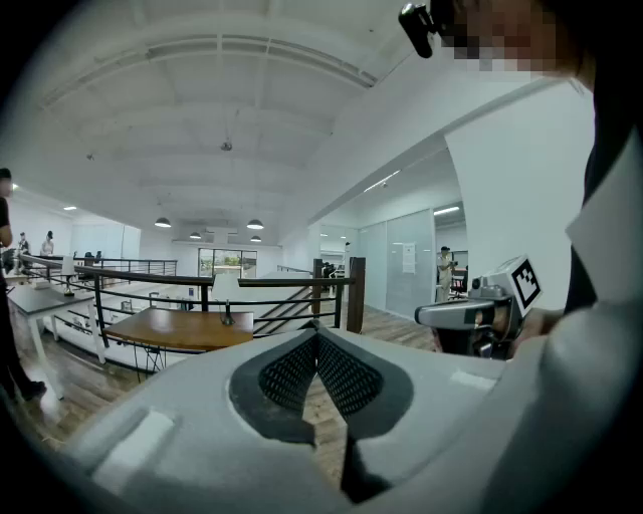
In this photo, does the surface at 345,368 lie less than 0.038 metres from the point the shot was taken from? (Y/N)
N
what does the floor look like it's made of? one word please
wood
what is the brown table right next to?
the black railing
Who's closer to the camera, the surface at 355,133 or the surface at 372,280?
the surface at 355,133
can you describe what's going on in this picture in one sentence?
a fisheye view past a gripper's dark jaws shows a bright, white-walled upper floor with railings, tables and a few people around, one of them close by on the right.
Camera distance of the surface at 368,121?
roughly 1.50 metres
